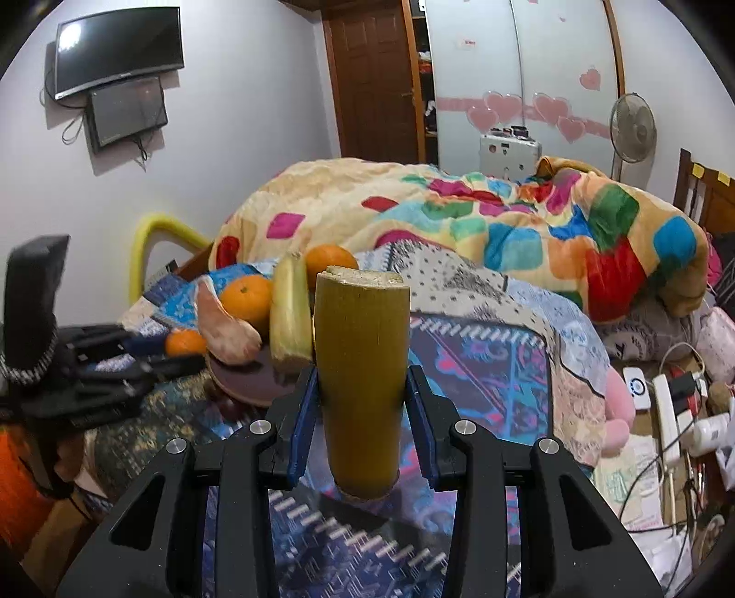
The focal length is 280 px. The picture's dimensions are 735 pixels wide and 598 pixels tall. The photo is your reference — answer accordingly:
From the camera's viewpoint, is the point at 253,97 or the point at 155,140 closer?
the point at 155,140

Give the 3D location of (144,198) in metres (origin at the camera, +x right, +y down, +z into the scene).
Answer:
(-1.006, -0.502, 0.981)

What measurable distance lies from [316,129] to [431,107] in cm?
113.7

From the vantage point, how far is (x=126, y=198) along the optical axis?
0.887 metres

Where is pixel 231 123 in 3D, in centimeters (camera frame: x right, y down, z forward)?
(-79.1, -112.5, 136.7)

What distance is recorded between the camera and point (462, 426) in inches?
2.97

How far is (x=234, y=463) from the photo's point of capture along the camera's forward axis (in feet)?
0.198

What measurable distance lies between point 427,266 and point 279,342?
289mm

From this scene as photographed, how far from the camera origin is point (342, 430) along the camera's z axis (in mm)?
110

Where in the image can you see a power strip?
[666, 414]

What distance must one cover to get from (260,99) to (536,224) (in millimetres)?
1939

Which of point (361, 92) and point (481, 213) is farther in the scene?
point (361, 92)

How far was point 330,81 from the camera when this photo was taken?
83.12 inches

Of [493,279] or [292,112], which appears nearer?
[493,279]

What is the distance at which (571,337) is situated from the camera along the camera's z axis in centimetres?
36.9

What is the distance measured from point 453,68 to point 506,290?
6.113 feet

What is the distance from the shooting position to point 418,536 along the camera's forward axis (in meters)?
0.124

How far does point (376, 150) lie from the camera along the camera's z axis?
242.3 cm
